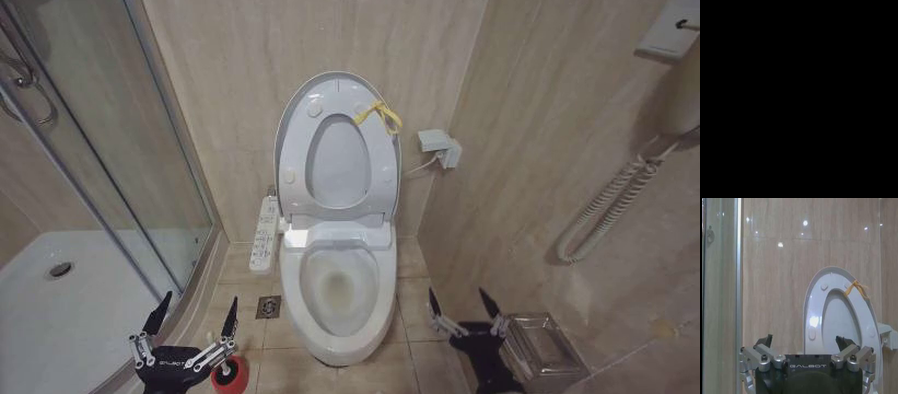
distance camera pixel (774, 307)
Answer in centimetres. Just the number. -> 95.3
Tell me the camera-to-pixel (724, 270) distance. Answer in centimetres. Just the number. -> 75.9
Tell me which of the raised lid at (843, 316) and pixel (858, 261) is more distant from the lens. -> pixel (858, 261)
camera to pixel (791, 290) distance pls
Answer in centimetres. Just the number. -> 96.9
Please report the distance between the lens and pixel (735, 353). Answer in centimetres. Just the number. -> 86.8
